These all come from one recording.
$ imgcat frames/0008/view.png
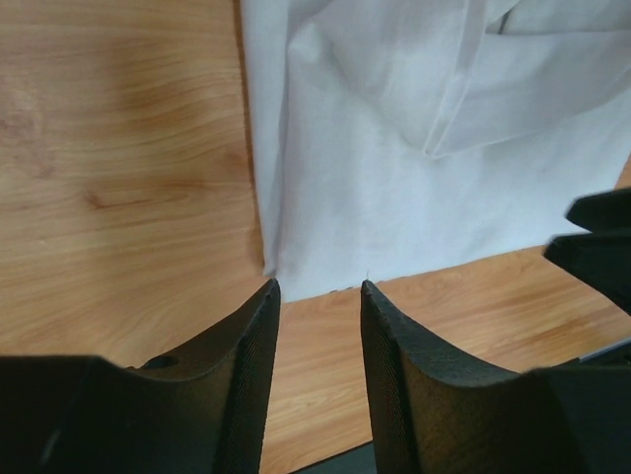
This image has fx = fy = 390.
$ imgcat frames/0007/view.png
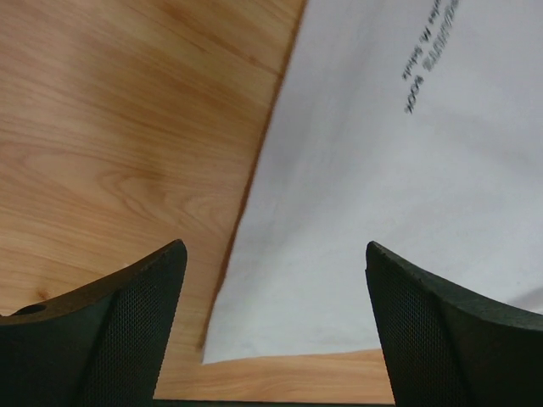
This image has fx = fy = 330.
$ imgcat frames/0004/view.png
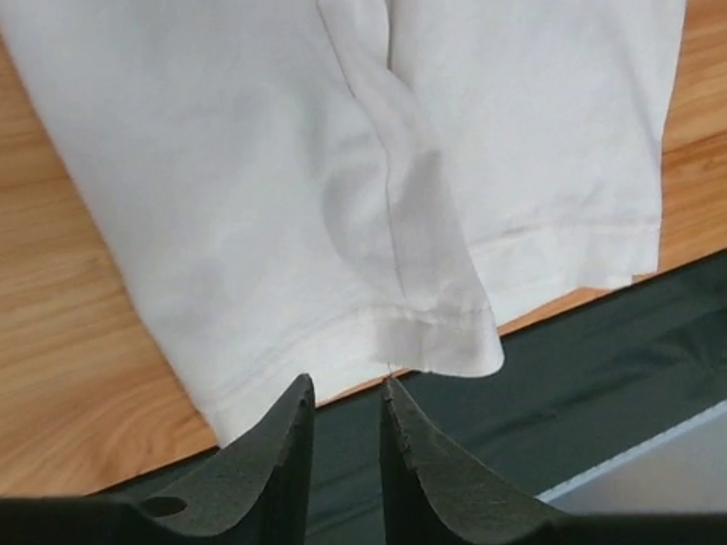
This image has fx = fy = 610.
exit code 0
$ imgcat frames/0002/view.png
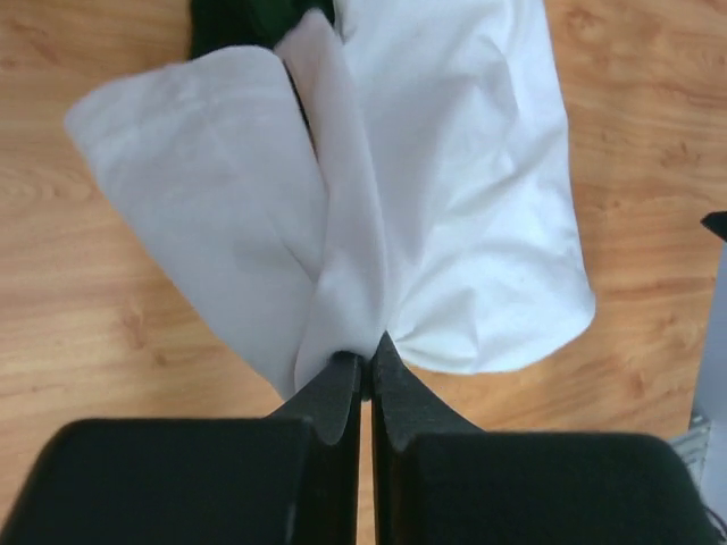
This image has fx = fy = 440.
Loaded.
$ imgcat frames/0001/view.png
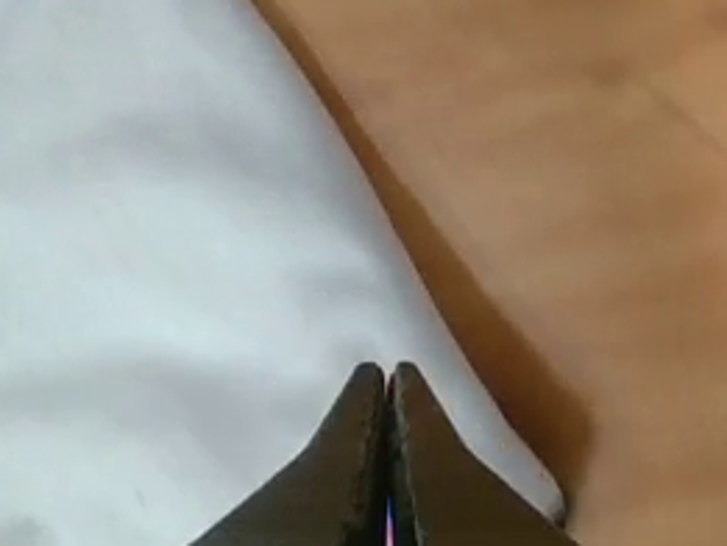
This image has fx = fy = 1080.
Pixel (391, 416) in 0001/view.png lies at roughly 12 centimetres from the camera.
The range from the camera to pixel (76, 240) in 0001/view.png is 30 centimetres.
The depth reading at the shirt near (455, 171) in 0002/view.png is 38 centimetres.
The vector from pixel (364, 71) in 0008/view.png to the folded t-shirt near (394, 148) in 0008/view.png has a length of 4 centimetres.
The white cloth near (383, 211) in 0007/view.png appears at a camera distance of 23 centimetres.
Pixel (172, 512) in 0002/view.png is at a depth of 3 centimetres.
